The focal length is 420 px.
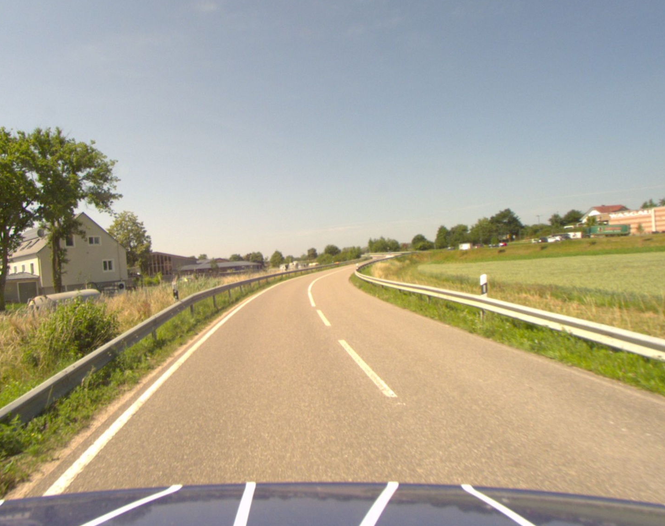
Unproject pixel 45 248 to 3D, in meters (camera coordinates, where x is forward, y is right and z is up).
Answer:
(42.03, -32.24, 1.60)

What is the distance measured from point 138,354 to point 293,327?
14.7 feet

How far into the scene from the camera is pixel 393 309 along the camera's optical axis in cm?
1621

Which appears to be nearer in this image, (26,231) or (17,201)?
(17,201)

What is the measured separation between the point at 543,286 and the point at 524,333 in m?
15.7

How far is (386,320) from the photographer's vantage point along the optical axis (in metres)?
13.2

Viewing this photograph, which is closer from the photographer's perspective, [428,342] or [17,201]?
[428,342]

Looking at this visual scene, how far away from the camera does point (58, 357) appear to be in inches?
303

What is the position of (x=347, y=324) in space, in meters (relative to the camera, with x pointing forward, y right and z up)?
(12.20, 0.32, -1.75)

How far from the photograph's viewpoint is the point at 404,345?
29.8 ft

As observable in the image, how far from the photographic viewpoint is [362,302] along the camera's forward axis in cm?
1940

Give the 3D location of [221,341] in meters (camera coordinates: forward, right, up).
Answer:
(9.24, -2.58, -1.79)

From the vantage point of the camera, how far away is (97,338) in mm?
8725

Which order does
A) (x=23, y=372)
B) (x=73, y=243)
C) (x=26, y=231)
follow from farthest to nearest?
1. (x=73, y=243)
2. (x=26, y=231)
3. (x=23, y=372)

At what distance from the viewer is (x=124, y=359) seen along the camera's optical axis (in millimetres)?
6421

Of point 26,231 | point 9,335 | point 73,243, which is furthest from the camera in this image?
point 73,243

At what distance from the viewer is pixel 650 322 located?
15.4 m

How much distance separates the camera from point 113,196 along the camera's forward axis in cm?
3951

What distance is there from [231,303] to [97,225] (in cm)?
3918

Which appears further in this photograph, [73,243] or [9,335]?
[73,243]

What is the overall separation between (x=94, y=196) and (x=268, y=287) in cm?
2022

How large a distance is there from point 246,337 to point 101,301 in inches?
392

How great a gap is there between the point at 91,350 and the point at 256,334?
12.7 ft
